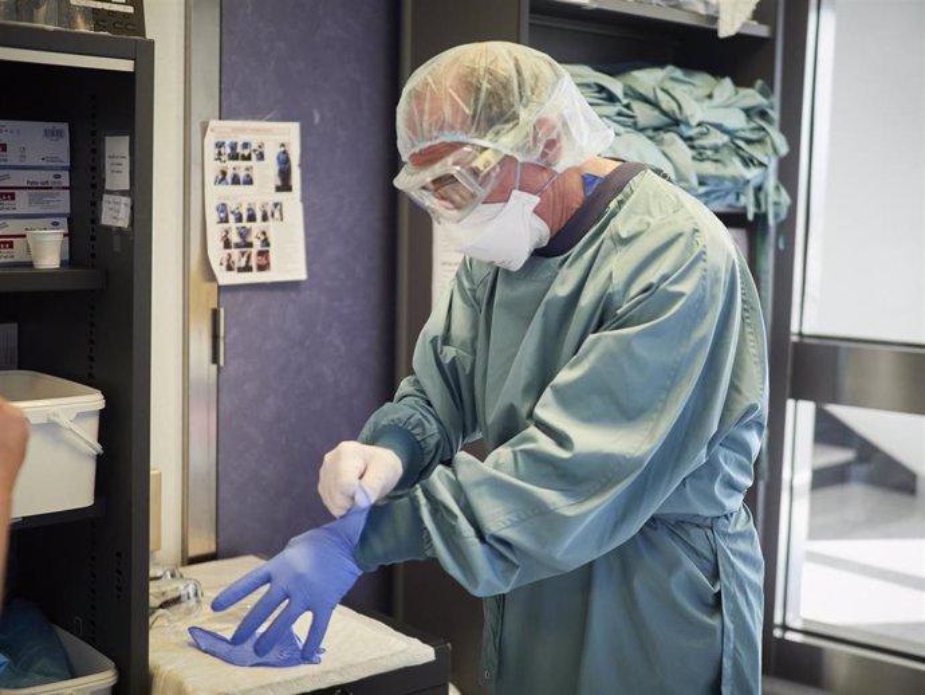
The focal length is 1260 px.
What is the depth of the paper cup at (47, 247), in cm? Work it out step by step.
Edges: (45, 229), (45, 269)
Physical size ≈ 6.4 cm
Size in pixels = 269 - 229 = 40 px
Depth = focal length * physical size / size in pixels = 1260 * 6.4 / 40 = 201.6 cm
